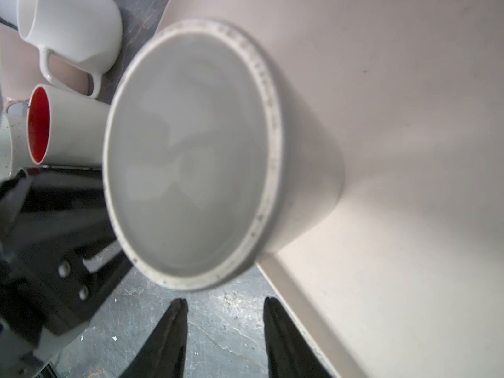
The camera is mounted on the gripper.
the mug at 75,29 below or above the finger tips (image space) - above
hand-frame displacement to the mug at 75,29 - 16.5 cm left / 13.0 cm up / 22.9 cm forward
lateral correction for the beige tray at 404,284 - right
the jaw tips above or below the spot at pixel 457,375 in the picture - above
